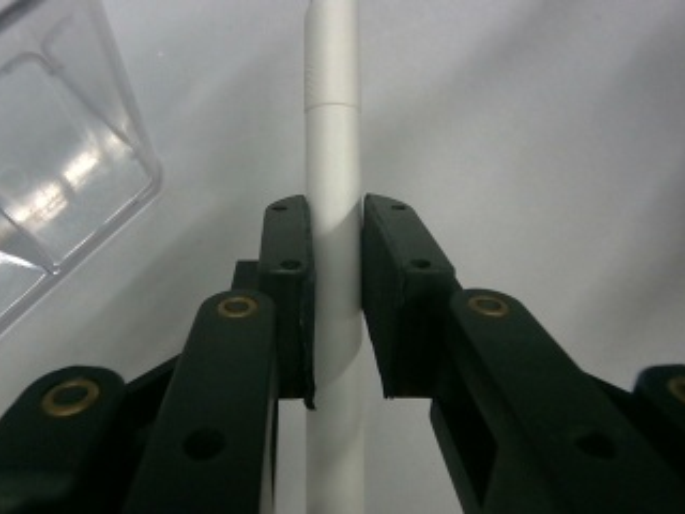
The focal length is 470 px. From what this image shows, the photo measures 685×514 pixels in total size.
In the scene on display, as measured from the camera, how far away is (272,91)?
0.493ft

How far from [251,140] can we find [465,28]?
89 millimetres

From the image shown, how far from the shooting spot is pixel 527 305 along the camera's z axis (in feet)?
0.527

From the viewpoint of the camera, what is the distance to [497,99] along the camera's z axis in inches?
6.68

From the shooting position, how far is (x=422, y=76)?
16.4 centimetres

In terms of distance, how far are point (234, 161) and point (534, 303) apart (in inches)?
4.30

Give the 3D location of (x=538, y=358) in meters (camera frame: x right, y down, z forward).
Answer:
(0.026, 0.014, 0.066)

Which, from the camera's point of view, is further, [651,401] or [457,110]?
[457,110]

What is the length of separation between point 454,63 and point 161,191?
11.1cm

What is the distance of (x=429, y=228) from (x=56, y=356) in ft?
0.391

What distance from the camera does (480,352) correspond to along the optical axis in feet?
0.218

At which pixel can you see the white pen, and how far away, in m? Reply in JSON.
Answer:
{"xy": [335, 174], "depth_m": 0.091}

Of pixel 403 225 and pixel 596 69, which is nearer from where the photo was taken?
pixel 403 225

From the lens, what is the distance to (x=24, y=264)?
0.124 meters

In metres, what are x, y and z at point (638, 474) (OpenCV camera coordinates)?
(0.030, 0.022, 0.049)

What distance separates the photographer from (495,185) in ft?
0.540

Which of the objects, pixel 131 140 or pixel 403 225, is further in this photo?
pixel 131 140

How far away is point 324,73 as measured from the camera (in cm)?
9.2
